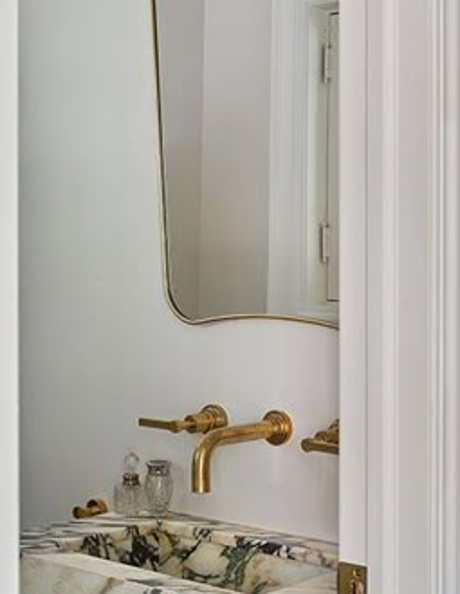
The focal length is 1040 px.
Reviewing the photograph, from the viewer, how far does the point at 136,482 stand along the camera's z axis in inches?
74.9

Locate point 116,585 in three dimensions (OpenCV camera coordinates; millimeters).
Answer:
(-159, 405, 1457)

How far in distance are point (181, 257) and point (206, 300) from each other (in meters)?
0.11

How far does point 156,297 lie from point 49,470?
1.50ft

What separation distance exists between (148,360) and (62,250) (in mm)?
331

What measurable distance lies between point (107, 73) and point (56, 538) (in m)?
0.94

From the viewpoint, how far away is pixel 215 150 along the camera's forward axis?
190 centimetres

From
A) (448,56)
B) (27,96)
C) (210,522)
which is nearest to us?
(448,56)

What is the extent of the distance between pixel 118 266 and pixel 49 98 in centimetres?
39

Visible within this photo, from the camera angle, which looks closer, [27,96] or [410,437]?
[410,437]

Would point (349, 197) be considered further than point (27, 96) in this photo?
No

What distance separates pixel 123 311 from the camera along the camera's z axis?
205 cm

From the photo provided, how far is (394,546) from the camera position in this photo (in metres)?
1.22

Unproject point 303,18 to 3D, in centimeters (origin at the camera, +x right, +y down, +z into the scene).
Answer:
(12, -46, 173)

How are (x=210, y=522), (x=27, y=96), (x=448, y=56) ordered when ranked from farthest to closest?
(x=27, y=96) > (x=210, y=522) > (x=448, y=56)

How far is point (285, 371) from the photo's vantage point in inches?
68.8

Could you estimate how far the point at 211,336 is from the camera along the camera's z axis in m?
1.88

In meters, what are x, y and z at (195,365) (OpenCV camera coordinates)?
(-0.06, 0.13, 1.91)

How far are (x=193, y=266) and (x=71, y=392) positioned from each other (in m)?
0.41

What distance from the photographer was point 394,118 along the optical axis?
1.22m

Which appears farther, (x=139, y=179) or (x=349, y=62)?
(x=139, y=179)

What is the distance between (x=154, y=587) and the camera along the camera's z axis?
4.69 ft

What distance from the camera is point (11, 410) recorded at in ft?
1.10
